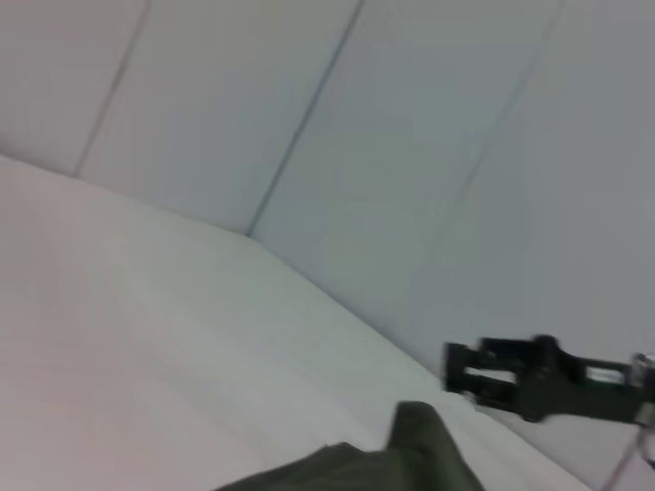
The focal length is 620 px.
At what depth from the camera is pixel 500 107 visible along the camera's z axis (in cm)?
100.3

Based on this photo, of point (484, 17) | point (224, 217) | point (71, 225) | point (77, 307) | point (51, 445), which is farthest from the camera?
point (224, 217)

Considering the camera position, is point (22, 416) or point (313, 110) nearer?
point (22, 416)

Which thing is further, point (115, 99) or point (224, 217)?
point (224, 217)

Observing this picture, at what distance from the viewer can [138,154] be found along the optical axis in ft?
3.42

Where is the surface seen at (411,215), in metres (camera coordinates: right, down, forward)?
(0.157, -0.059, 1.068)

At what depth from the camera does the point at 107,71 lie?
0.95m

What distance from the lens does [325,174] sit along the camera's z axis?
1201mm

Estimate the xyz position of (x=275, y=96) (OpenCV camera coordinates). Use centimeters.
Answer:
(-8.5, -29.1, 118.6)

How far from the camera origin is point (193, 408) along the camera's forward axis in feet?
1.50

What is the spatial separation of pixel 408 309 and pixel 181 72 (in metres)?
0.54

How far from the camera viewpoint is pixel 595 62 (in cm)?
92.0

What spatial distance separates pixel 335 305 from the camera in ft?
3.56

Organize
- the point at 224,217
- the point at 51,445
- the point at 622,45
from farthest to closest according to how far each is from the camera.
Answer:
1. the point at 224,217
2. the point at 622,45
3. the point at 51,445

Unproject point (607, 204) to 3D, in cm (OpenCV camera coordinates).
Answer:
(39.5, -6.3, 86.8)

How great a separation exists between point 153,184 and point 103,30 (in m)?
0.26

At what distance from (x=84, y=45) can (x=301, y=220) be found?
19.33 inches

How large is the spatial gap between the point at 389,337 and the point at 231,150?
0.45 meters

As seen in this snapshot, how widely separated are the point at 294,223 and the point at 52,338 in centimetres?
79.3

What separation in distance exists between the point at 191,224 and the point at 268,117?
261mm

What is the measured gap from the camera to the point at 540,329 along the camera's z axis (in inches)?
35.01

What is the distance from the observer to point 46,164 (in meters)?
0.94

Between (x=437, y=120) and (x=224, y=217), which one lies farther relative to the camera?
(x=224, y=217)
